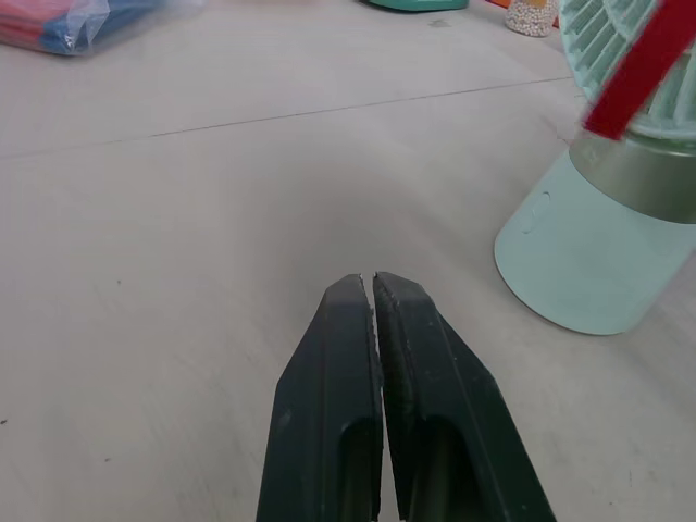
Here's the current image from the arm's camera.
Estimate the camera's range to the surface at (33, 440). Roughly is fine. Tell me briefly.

The surface at (33, 440) sits 14 cm from the camera.

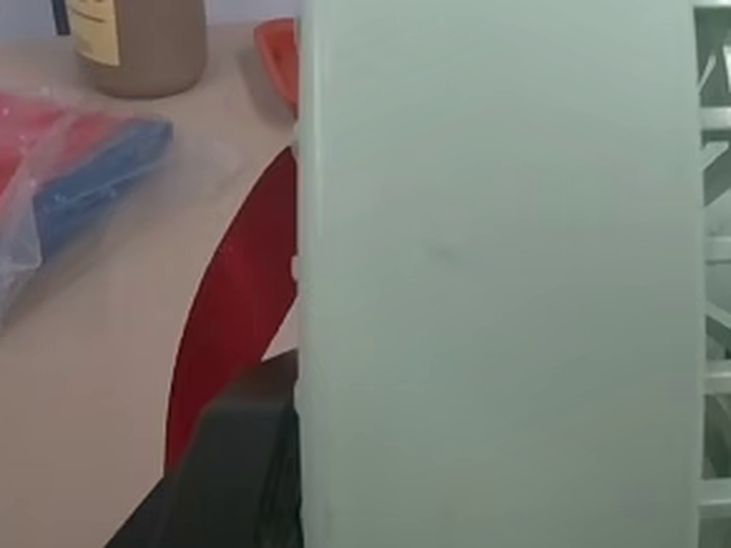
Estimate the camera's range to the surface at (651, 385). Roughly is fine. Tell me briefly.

The surface at (651, 385) sits 6 cm from the camera.

